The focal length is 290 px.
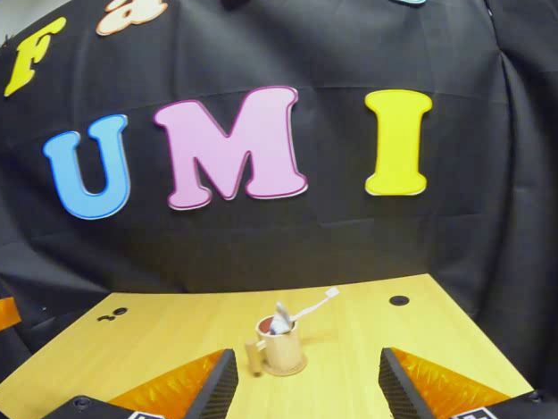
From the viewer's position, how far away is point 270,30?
0.61m

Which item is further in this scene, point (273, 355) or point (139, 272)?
point (139, 272)

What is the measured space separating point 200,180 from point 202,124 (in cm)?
16.6

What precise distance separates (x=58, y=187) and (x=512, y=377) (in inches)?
49.83

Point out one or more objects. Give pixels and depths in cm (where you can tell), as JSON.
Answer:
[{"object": "tan cup", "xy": [281, 354], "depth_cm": 46.8}, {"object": "toothpaste tube", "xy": [280, 317]}, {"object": "white toothbrush", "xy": [315, 305]}]

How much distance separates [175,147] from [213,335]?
1.782ft

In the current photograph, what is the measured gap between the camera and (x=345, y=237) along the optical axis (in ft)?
2.53

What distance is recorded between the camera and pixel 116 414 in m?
0.06

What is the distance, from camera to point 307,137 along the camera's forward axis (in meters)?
0.69

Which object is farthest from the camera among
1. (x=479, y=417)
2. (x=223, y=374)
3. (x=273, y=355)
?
(x=273, y=355)

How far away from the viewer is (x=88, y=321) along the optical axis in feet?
2.31

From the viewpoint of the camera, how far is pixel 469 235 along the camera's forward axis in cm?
72.3

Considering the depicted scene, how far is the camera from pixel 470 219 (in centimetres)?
70.8

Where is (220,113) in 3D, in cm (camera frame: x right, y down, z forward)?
(-14.9, -27.3, 67.9)

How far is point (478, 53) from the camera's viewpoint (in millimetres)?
572

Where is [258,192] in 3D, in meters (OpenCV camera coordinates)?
(-0.053, -0.050, 0.733)

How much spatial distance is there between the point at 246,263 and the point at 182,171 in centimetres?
34.9

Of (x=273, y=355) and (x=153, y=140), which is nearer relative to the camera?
(x=273, y=355)
